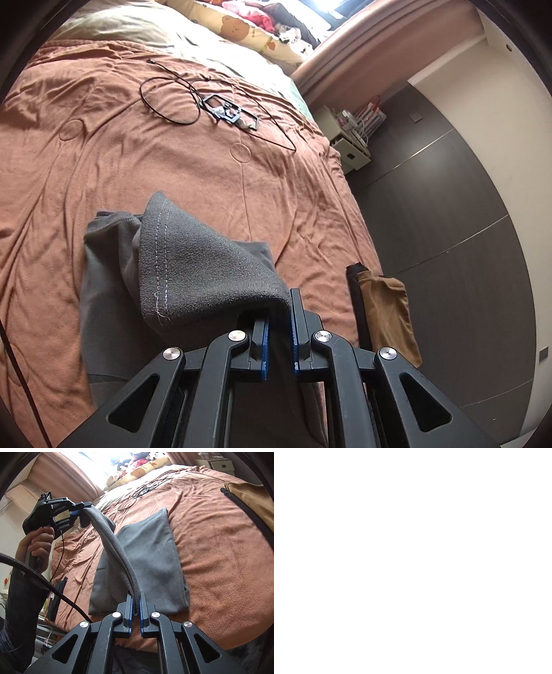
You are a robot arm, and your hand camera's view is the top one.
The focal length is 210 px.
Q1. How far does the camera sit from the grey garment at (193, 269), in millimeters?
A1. About 103 millimeters

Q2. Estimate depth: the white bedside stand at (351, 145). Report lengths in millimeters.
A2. About 1340 millimeters

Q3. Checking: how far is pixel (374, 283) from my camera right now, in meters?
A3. About 0.484 meters

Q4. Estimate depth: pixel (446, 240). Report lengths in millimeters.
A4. About 1076 millimeters

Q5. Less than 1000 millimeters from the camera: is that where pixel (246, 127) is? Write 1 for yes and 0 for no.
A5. 1

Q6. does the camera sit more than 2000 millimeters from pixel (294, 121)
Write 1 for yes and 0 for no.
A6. 0

